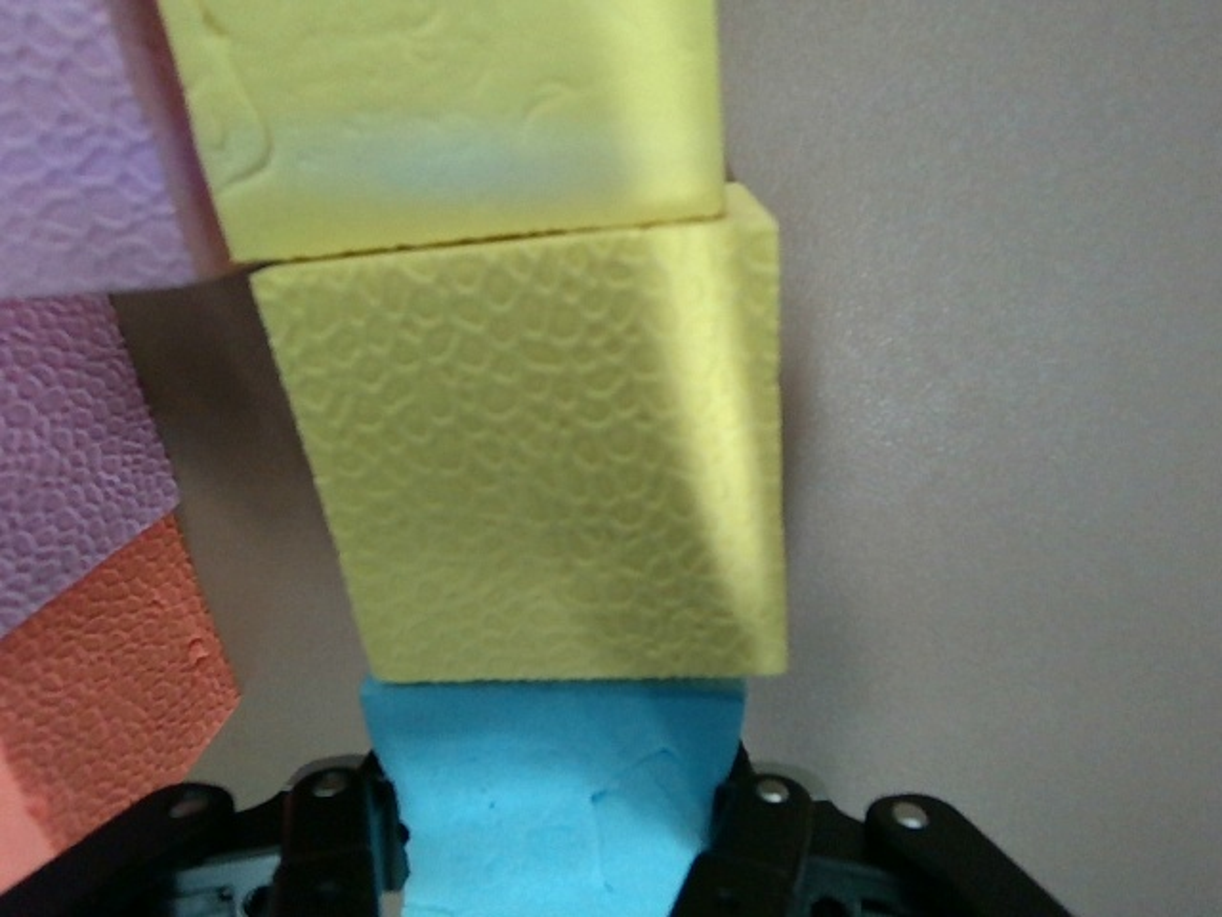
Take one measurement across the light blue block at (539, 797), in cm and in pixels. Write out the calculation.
Real span ≈ 5.3 cm
Edge pixels: (397, 797), (712, 799)
Span in the image = √((712 - 397)² + (799 - 797)²) = 315 px
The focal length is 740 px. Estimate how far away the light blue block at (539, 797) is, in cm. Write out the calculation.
Depth = focal length · real span / span in the image = 740 · 5.3 / 315 = 12.5 cm
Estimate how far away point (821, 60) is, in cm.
12.3
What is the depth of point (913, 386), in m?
0.145
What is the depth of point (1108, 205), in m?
0.128
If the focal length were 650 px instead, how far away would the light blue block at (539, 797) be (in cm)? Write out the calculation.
Depth = focal length · real span / span in the image = 650 · 5.3 / 315 = 10.9 cm
